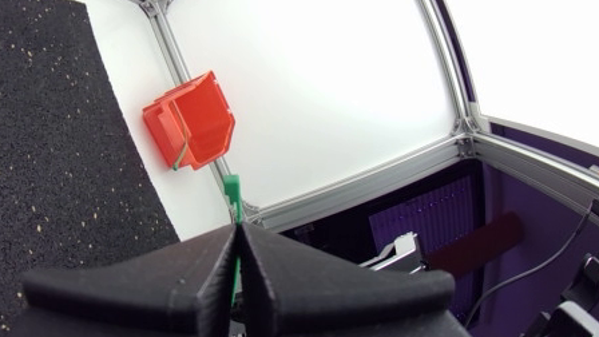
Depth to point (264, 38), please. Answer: The depth is 76.6 cm.
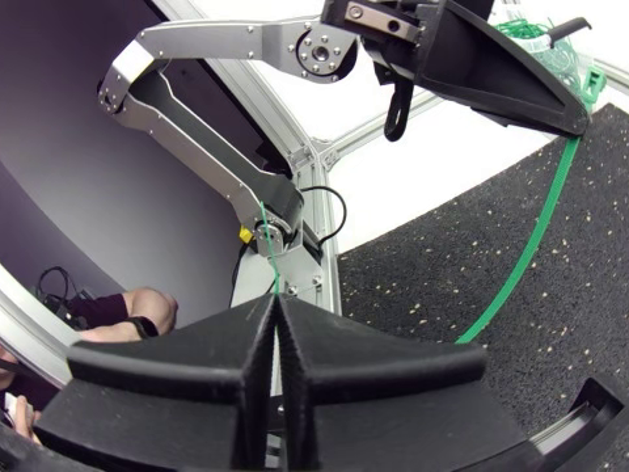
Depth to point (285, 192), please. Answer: The depth is 37.7 cm.
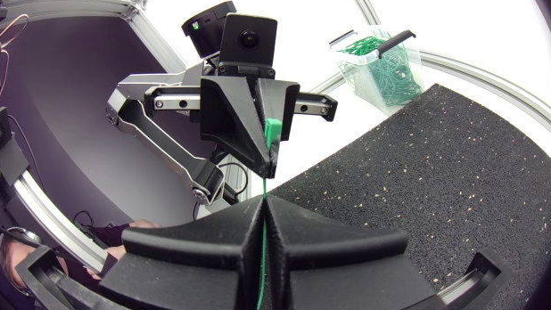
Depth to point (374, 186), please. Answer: The depth is 32.7 cm.
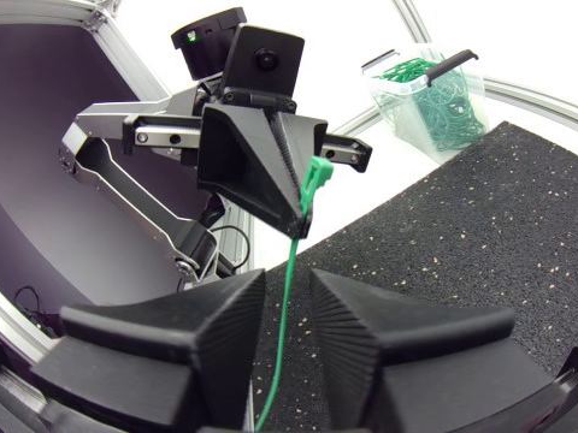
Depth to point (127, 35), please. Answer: The depth is 53.6 cm.
